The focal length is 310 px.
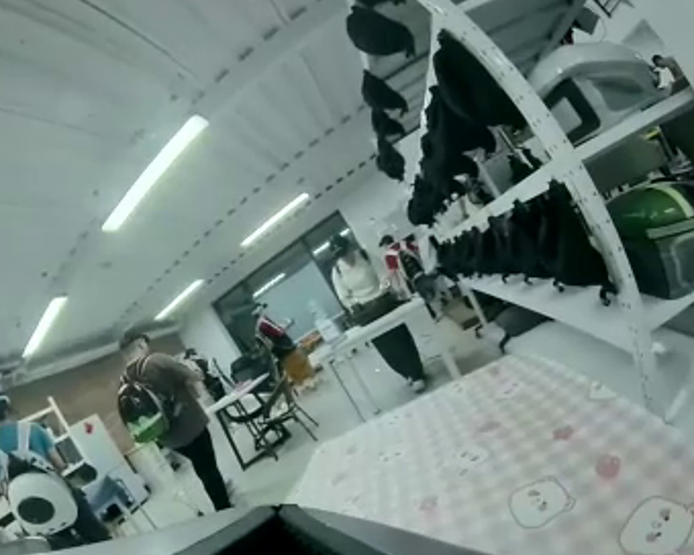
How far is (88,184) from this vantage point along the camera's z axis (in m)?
2.023

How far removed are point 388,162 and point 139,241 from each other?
290.2 centimetres

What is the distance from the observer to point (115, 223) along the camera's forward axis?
2123mm

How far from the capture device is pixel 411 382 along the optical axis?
2681mm

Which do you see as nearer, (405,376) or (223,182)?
(405,376)

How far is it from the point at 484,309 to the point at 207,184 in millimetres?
3108

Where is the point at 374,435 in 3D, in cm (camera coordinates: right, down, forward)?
(8.6, 40.4, 74.0)

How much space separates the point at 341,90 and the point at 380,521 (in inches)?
153.82

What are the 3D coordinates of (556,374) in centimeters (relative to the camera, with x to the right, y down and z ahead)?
(44.1, 17.5, 58.4)

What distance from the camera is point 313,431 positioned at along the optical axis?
2.793 metres

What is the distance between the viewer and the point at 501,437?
0.493 m

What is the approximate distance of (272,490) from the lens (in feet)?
6.364

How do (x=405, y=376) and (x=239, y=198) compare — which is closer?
(x=405, y=376)

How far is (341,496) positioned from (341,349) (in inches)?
58.61

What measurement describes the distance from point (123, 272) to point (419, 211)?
143.70 inches

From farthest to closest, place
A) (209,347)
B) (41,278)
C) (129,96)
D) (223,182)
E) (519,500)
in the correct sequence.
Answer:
(209,347)
(223,182)
(41,278)
(129,96)
(519,500)

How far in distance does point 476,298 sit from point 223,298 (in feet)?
12.286

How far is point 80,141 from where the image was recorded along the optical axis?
1.667 m

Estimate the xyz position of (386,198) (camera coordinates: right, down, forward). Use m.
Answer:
(0.681, -1.328, 5.412)

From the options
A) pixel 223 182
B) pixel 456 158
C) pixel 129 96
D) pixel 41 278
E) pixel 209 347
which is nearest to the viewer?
pixel 456 158

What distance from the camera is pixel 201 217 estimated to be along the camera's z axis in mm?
3829

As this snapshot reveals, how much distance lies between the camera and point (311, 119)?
140.84 inches

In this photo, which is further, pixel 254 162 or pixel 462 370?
pixel 254 162
